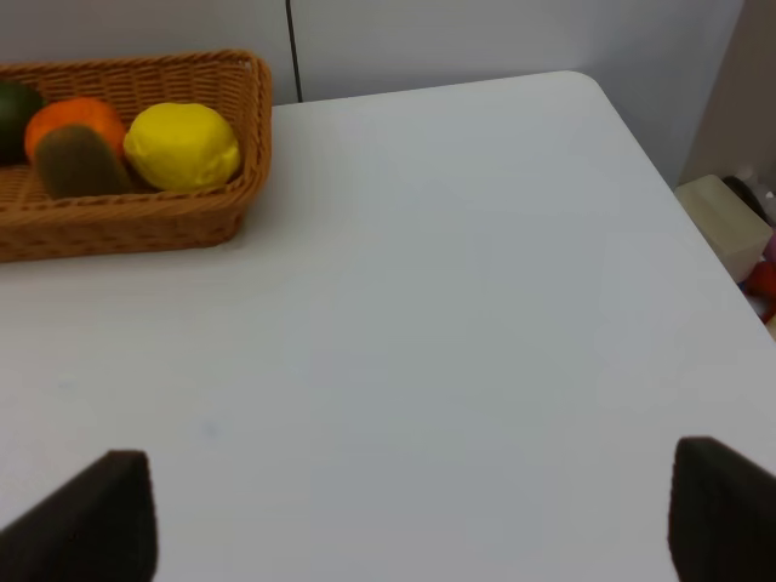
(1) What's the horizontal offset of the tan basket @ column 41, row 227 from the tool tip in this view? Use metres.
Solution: About 0.230 m left.
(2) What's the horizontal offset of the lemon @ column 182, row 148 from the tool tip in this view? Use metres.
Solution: About 0.144 m left.
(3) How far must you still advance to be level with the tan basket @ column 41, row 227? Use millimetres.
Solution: It's 369 mm.
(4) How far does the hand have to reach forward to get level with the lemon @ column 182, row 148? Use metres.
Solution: Something like 0.412 m.
